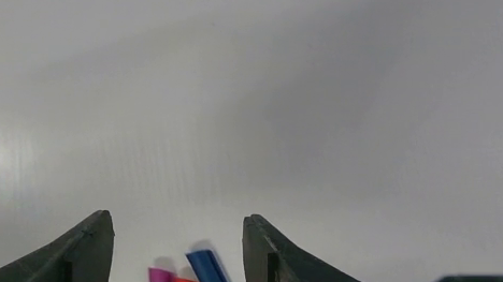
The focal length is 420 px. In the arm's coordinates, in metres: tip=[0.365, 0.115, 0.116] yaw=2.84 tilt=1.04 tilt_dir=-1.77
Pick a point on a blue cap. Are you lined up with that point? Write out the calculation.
Blue cap: pixel (203, 262)
Where the gripper would land if lowered vertically: (218, 224)
Offset right in the image: about -0.008 m
Offset up in the image: about -0.022 m
Image right, in the arm's axes = (cos(yaw), sin(yaw)) = (cos(2.84), sin(2.84)) = (-0.955, 0.297)
Image up, in the arm's axes = (-sin(yaw), cos(yaw)) = (-0.297, -0.955)
Move = offset right * image right + offset up * image up = -0.008 * (-0.955, 0.297) + (-0.022) * (-0.297, -0.955) = (0.014, 0.019) m
Goal = tip + move = (0.365, 0.115) + (0.014, 0.019) = (0.379, 0.134) m
Length of the move = sqrt(0.014^2 + 0.019^2) = 0.024 m
Lined up (within 0.02 m)? 0.024 >= 0.02, so no
